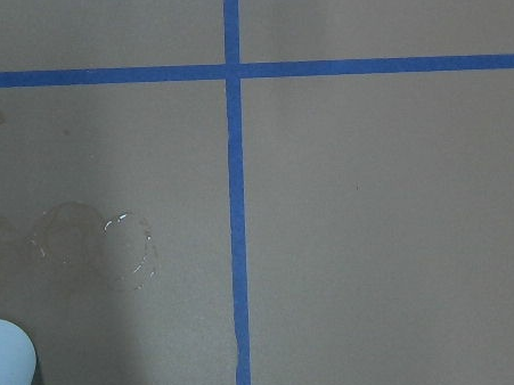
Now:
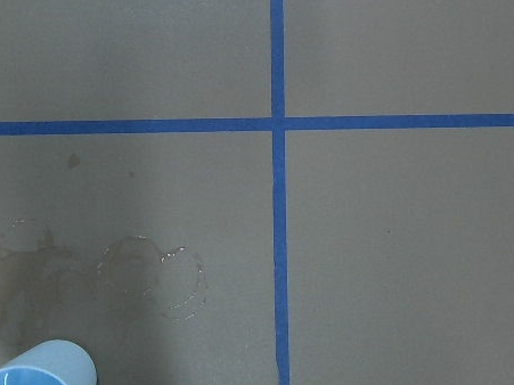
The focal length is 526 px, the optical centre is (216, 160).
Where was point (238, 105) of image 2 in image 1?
[187, 50]
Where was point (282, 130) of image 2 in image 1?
[236, 78]
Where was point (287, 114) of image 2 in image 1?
[243, 60]
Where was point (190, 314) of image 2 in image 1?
[139, 286]
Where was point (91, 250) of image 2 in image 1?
[24, 218]
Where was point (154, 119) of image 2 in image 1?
[90, 67]
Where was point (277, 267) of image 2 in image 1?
[234, 231]
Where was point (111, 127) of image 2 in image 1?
[40, 77]
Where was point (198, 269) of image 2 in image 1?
[146, 236]
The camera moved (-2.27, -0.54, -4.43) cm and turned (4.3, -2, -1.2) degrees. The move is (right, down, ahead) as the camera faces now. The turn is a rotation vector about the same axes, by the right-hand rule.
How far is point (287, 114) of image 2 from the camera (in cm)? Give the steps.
In image 1: (243, 60)
Lens distortion: small
With the camera's turn undone = (243, 60) rotated by (-4.3, 2, 1.2) degrees = (263, 101)
Parallax in x = 263 − 287 = -24 px
Pixels from centre = 263 − 216 = 47 px
Depth = (focal length × move right − pixels from centre × move ahead) / parallax = (526 × (-2.27) − 47 × (-4.43)) / (-24) = (-1194.02 − (-208.21)) / (-24) = -985.81 / (-24) = 41.1 cm
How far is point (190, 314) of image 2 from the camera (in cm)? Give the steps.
In image 1: (139, 286)
Lens distortion: small
With the camera's turn undone = (139, 286) rotated by (-4.3, 2, 1.2) degrees = (153, 326)
Parallax in x = 153 − 190 = -37 px
Pixels from centre = 153 − 216 = -63 px
Depth = (focal length × move right − pixels from centre × move ahead) / parallax = (526 × (-2.27) − (-63) × (-4.43)) / (-37) = (-1194.02 − 279.09) / (-37) = -1473.11 / (-37) = 39.8 cm
